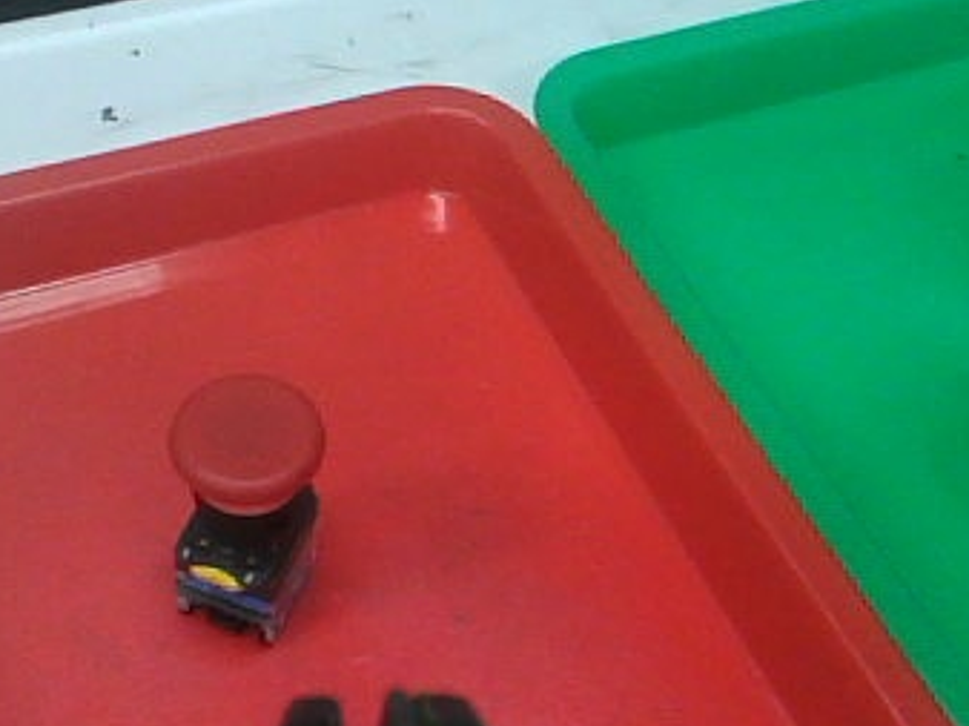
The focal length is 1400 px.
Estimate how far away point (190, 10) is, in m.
0.557
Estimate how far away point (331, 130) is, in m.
0.477
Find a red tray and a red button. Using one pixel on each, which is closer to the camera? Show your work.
Red tray: at (566, 543), depth ~ 42.0 cm
Red button: at (247, 440), depth ~ 34.0 cm
Compare the depths: 34.0 < 42.0
Closer to the camera: red button
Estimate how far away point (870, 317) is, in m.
0.487
